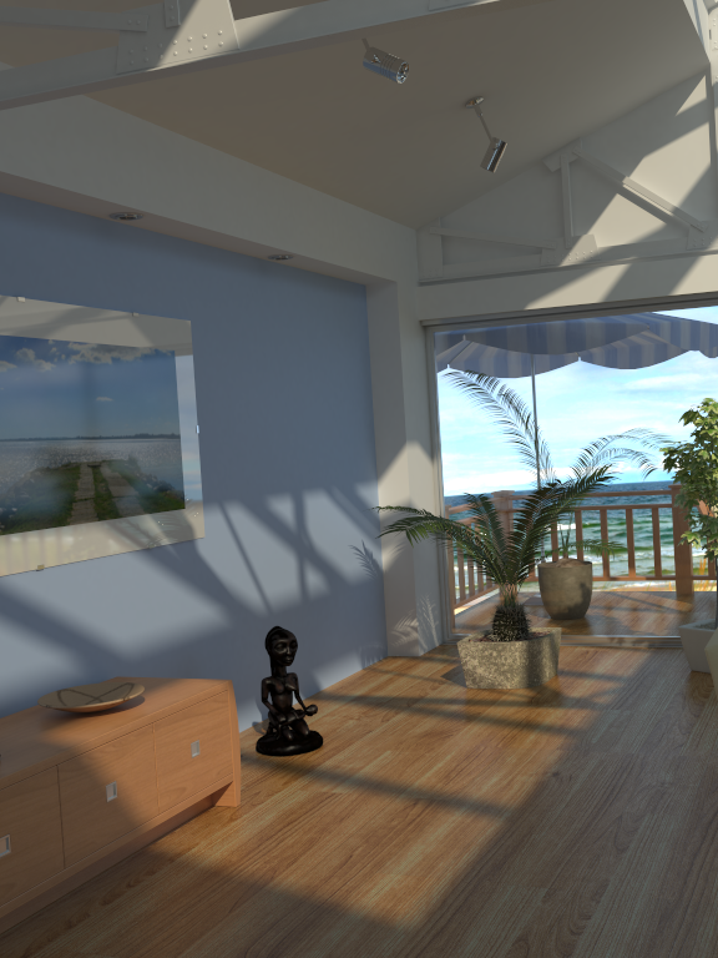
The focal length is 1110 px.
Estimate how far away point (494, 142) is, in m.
5.23
